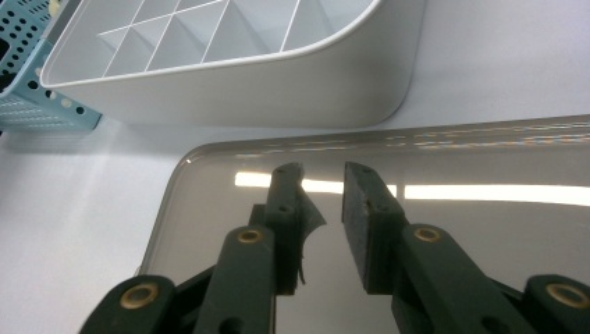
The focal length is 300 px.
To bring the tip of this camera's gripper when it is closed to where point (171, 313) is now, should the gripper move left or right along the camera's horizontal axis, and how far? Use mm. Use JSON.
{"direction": "left", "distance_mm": 32}

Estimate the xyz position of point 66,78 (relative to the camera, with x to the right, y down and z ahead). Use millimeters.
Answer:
(-210, -81, 276)

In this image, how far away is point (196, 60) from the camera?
255 mm

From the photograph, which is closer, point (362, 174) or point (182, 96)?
point (362, 174)

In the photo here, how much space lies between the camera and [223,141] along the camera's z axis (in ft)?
0.792

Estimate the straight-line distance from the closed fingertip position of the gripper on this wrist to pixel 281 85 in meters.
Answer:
0.063

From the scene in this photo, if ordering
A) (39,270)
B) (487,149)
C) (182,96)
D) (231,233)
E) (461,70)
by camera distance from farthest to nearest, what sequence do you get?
1. (39,270)
2. (182,96)
3. (461,70)
4. (487,149)
5. (231,233)

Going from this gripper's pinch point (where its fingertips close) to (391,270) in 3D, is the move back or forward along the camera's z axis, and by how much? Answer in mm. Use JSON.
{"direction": "back", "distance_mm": 36}

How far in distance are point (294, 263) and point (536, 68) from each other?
16.6cm

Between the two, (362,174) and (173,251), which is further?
(173,251)

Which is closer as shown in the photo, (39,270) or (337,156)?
(337,156)

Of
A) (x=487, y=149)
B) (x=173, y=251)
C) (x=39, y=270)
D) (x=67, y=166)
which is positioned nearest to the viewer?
(x=487, y=149)

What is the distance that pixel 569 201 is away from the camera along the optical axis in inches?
5.04

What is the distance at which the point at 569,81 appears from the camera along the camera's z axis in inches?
5.76

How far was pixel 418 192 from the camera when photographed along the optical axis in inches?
6.19

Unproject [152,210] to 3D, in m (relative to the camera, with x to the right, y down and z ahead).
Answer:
(-0.116, 0.036, 0.248)

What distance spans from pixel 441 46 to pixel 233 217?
17.2cm

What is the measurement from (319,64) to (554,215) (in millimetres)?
119

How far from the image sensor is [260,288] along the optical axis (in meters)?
0.055

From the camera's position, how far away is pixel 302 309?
0.161 m

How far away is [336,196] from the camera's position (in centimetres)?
17.7

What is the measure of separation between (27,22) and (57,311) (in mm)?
501

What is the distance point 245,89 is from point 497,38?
14.6 cm

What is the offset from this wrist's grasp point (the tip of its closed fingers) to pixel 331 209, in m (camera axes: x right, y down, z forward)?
(0.013, 0.018, 0.063)

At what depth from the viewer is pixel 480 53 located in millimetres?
172

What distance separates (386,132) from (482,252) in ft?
0.256

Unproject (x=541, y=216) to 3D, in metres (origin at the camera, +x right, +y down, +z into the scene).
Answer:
(0.108, 0.021, 0.130)
